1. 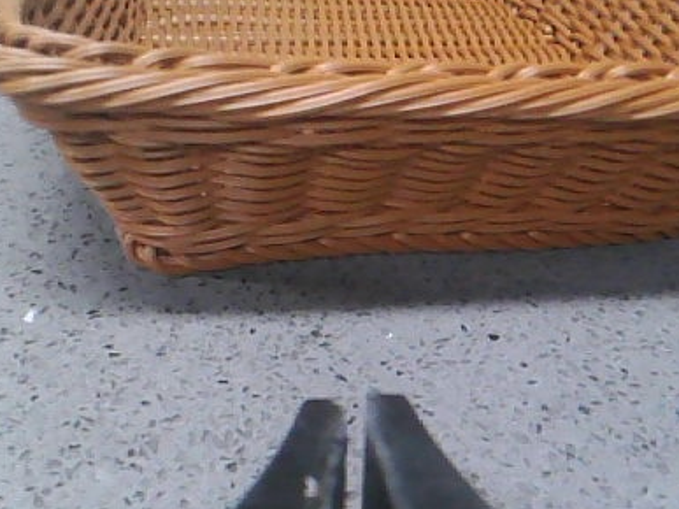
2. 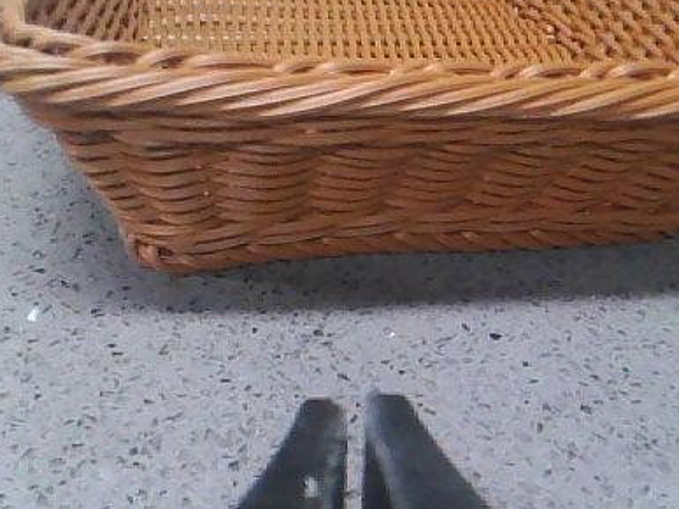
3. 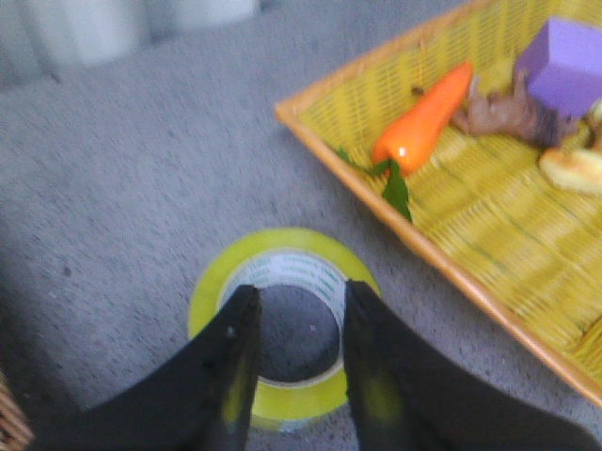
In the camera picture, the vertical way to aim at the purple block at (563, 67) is up.
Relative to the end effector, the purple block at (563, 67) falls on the right.
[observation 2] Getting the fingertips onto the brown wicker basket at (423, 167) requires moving 2 cm to the right, 2 cm up and 10 cm forward.
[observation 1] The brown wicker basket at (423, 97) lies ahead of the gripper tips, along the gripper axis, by 8 cm.
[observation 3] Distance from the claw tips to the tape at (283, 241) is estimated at 17 cm.
